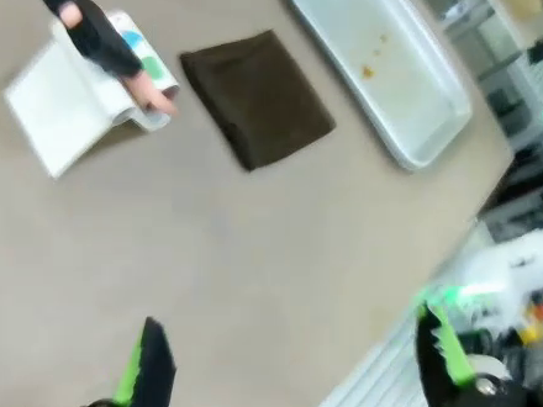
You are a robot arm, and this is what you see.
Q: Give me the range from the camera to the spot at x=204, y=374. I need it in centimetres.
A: Roughly 40.7 centimetres.
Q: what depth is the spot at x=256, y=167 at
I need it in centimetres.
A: Around 50.4 centimetres.
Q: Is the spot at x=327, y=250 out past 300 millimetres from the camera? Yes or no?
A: yes
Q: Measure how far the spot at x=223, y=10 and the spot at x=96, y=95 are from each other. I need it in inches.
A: 11.6 inches or so.
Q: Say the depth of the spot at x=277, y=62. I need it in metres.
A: Looks like 0.574 metres.
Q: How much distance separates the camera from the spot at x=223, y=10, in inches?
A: Around 22.2 inches.
